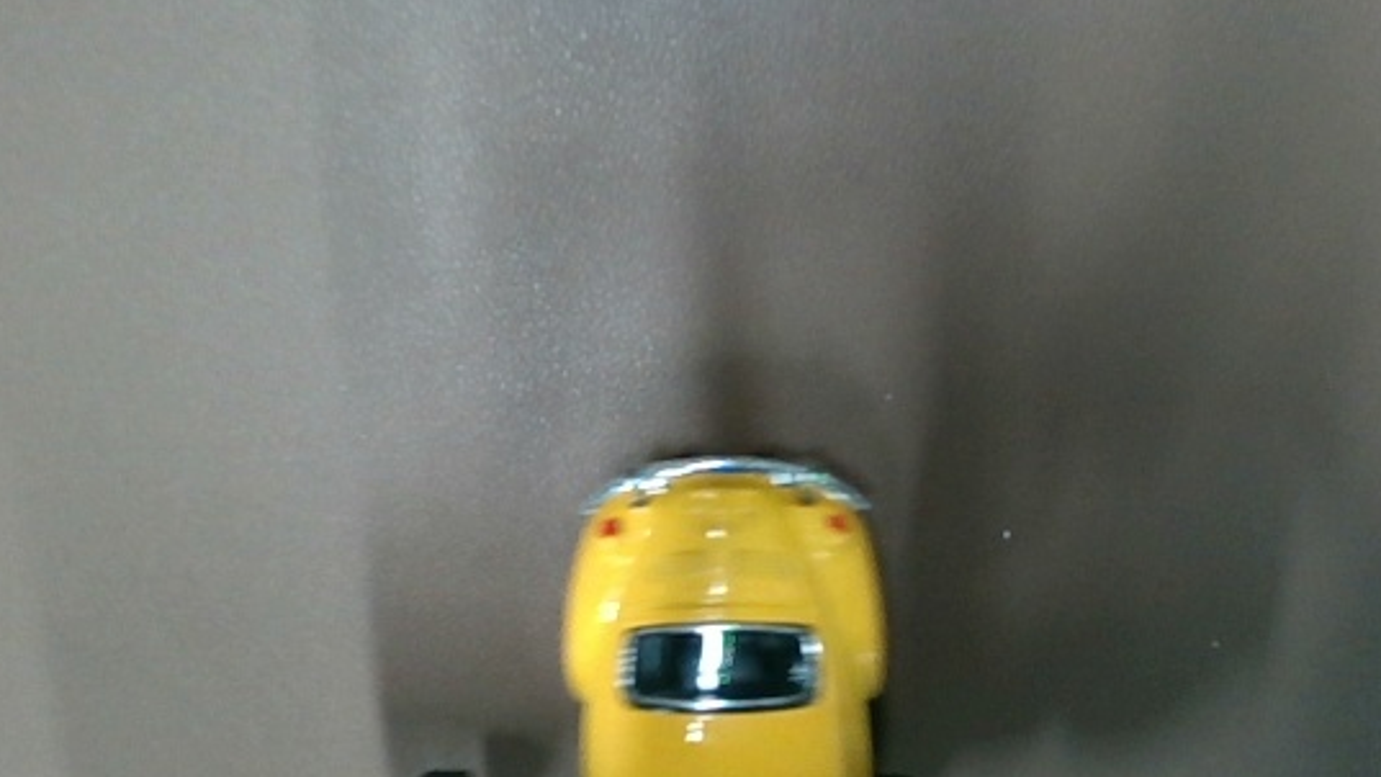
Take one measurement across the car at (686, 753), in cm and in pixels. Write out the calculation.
Real size ≈ 3.8 cm
Edge pixels: (582, 753), (870, 753)
Size in the image = 870 − 582 = 288 px
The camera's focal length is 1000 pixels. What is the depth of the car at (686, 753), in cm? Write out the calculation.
Distance = focal length × real size ÷ size in the image = 1000 × 3.8 ÷ 288 = 13.2 cm
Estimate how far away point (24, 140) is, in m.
0.145
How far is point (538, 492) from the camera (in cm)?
15.6
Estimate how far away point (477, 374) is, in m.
0.152
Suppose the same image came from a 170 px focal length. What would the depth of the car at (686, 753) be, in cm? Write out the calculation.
Distance = focal length × real size ÷ size in the image = 170 × 3.8 ÷ 288 = 2.2 cm
